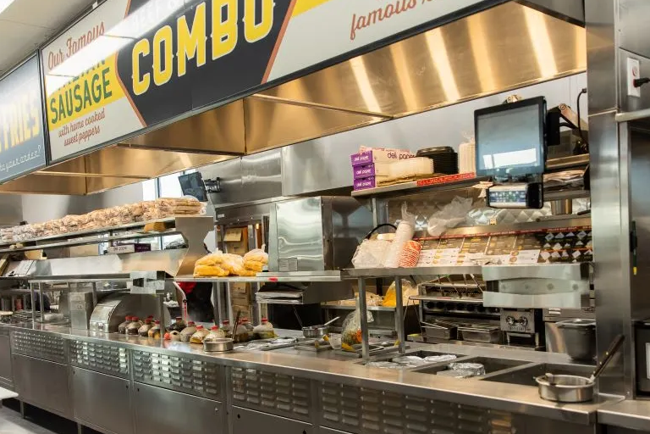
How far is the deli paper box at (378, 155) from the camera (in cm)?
392.0
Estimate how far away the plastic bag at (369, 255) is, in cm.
335.5
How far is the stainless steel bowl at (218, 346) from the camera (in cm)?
399.4
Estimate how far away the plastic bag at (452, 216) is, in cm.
352.9
